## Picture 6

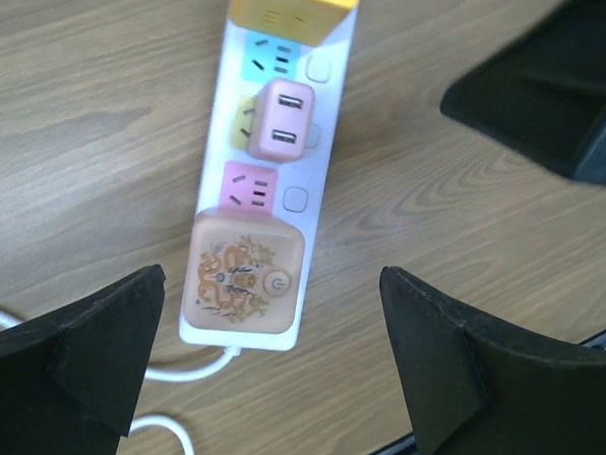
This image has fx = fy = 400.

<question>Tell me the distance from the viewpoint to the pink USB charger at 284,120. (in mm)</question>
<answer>203 millimeters</answer>
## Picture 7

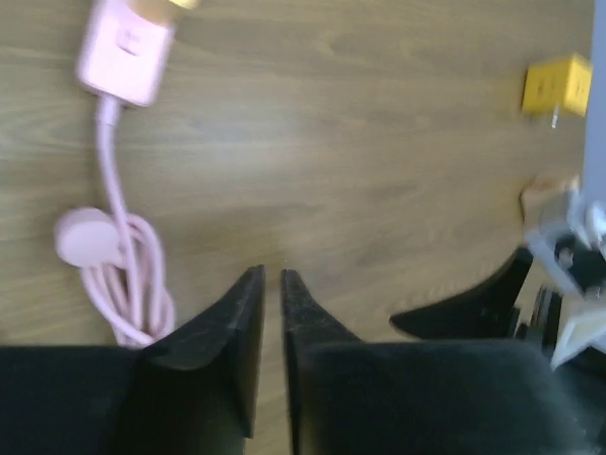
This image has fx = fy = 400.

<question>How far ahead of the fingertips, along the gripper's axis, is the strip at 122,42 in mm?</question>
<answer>167 millimeters</answer>
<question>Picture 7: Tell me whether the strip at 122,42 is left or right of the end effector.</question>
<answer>left</answer>
